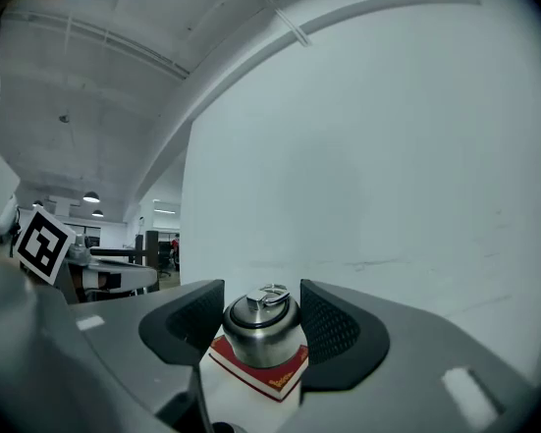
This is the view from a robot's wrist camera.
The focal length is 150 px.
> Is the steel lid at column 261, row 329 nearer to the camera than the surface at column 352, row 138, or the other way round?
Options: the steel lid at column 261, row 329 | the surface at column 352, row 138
the steel lid at column 261, row 329
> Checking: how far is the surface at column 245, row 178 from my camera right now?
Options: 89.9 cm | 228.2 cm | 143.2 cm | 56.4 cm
56.4 cm
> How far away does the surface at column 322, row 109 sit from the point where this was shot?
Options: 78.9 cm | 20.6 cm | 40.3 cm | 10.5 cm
40.3 cm
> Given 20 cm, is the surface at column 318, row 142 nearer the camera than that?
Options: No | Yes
No
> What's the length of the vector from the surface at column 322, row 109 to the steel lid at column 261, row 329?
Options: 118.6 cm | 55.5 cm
55.5 cm
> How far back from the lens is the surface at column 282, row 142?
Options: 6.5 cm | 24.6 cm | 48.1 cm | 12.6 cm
48.1 cm
